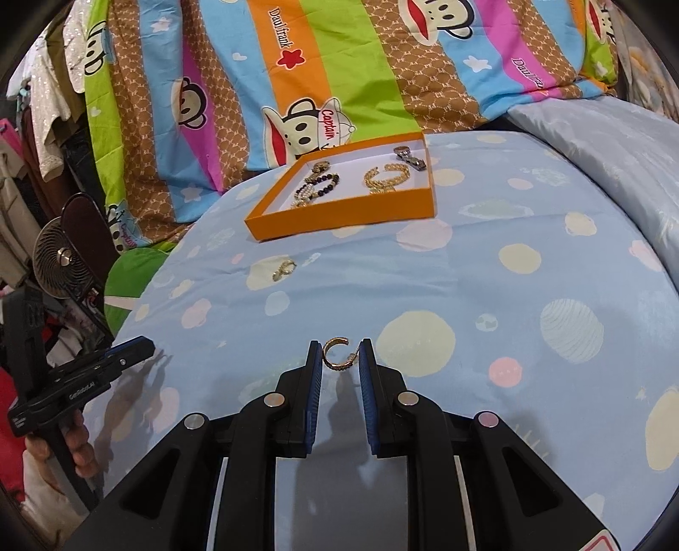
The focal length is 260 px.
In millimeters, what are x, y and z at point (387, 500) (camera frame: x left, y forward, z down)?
(-22, 95, 105)

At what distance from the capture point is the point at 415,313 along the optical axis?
165 mm

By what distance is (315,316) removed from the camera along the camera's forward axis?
192mm

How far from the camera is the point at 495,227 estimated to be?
0.632ft

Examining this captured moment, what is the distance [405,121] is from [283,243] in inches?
15.86

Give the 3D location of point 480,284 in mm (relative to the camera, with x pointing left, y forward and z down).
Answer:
(-95, 162, -1)

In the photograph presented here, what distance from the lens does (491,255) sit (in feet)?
0.57

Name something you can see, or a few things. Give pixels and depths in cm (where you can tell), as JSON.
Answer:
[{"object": "silver watch", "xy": [409, 156], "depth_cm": 33.6}, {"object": "dark beaded bracelet", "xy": [318, 186]}, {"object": "gold chain bracelet", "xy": [384, 178]}, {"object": "striped cartoon-monkey quilt", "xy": [331, 71], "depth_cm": 45.1}, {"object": "loose gold earring", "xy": [283, 269], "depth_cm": 24.6}, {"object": "small fan", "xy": [57, 263]}]

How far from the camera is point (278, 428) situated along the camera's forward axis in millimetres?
69

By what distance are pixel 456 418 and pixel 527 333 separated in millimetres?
92

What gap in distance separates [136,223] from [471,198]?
744 millimetres

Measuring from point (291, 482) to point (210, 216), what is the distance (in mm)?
466

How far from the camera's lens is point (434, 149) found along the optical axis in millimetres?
340

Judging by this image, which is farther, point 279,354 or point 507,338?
point 279,354

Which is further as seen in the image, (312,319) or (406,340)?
(312,319)

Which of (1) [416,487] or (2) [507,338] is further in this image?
(2) [507,338]

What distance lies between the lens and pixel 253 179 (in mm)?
521

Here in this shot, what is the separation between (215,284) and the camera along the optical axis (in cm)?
27.6
